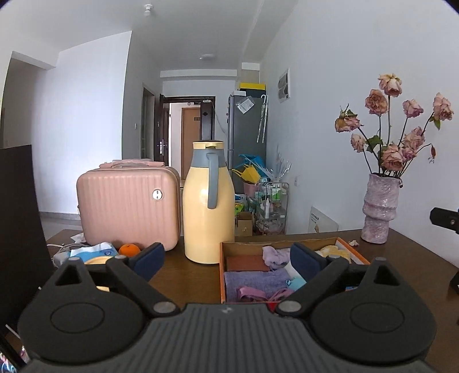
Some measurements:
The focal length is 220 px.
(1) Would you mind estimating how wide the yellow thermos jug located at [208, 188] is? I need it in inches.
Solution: About 5.1 inches
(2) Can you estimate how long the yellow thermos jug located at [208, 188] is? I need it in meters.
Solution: About 0.306 meters
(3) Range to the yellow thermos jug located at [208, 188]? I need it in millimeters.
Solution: About 489 millimeters
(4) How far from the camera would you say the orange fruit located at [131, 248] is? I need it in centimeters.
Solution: About 50.0 centimeters
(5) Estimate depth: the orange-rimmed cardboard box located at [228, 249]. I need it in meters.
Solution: About 0.516 meters
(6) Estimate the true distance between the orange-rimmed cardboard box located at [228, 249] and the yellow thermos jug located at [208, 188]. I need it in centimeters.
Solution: About 15.9 centimeters
